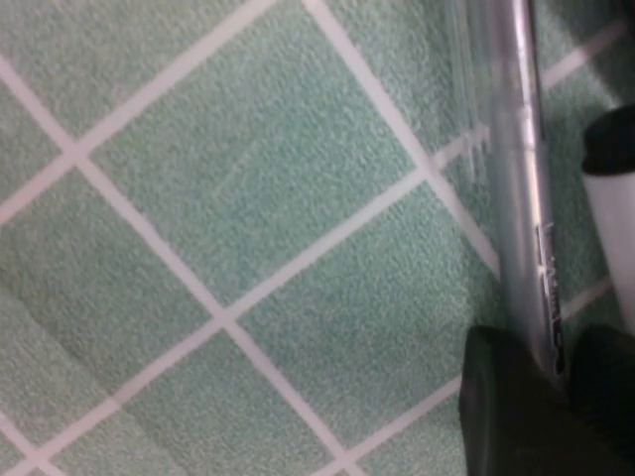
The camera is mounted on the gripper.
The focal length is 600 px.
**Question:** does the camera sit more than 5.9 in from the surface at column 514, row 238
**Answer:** No.

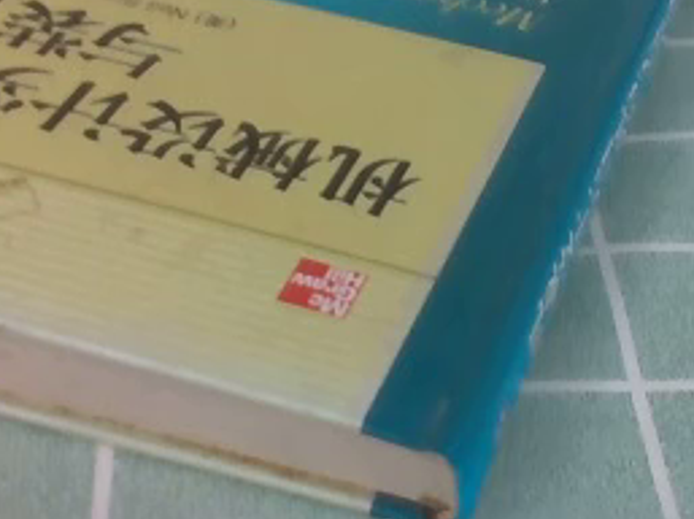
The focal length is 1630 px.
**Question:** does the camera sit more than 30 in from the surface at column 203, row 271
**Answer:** No.

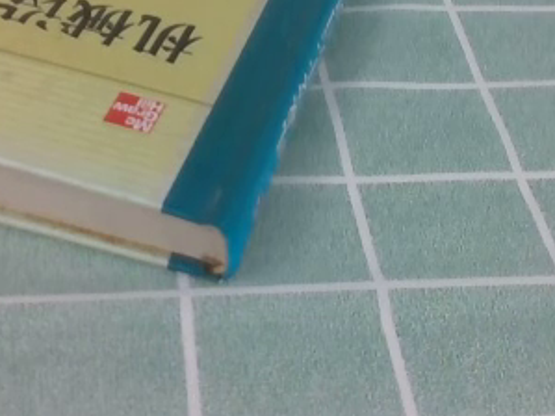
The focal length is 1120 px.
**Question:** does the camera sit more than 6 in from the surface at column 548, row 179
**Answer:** Yes.

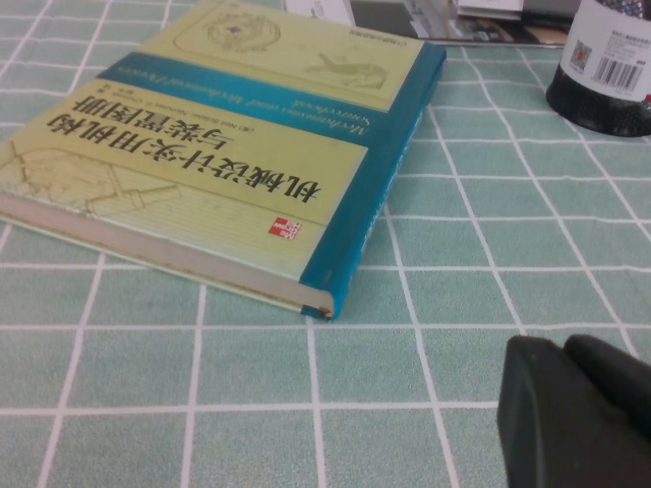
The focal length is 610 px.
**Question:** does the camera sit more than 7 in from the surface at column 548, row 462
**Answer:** No.

